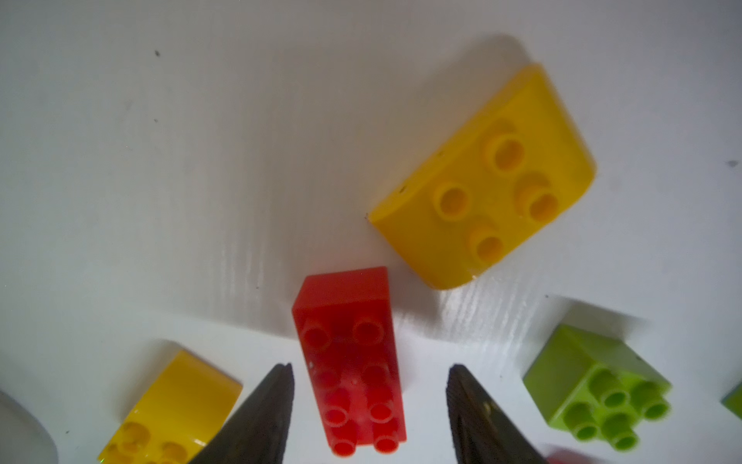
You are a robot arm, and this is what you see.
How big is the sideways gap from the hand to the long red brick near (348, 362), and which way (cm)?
Left 0.7 centimeters

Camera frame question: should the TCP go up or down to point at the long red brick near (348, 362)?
Up

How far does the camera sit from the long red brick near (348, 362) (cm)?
8.1 centimeters

